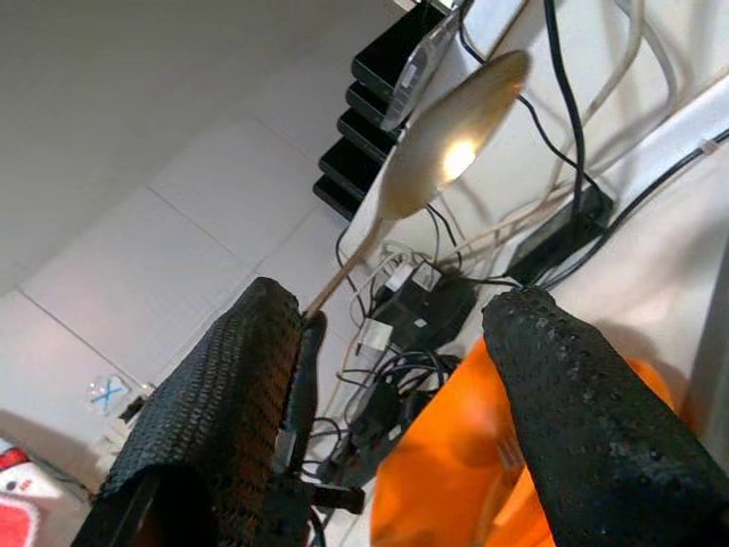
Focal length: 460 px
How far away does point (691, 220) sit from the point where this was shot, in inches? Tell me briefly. From the viewpoint of this photo, point (691, 220) is 13.1 inches away.
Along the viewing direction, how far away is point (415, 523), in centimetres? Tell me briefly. The z-distance from the camera to point (415, 523) is 32.0 centimetres.
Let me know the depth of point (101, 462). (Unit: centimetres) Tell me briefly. The z-distance from the camera to point (101, 462) is 76.7 centimetres.
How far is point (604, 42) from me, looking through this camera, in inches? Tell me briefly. Point (604, 42) sits 14.9 inches from the camera.
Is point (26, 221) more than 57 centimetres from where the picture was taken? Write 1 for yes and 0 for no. 1
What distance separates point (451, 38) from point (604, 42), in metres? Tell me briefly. The actual distance between point (451, 38) and point (604, 42) is close to 0.132 metres.
